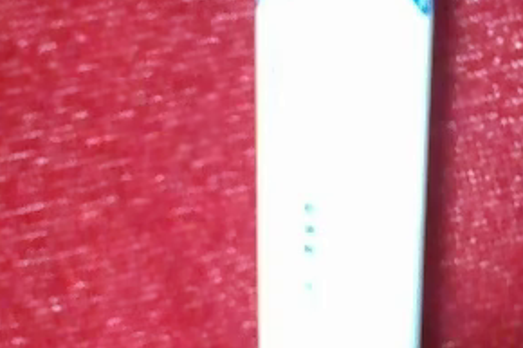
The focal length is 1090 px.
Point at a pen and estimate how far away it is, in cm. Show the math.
Pixel: (347, 179)
Endpoints: (258, 250), (422, 250)
Span in the image = 422 − 258 = 164 px
Real span ≈ 1.5 cm
Depth = focal length × real span / span in the image = 1090 × 1.5 / 164 = 10.0 cm
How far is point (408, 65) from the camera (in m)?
0.097
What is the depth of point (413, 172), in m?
0.100
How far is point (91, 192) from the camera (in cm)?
10.9
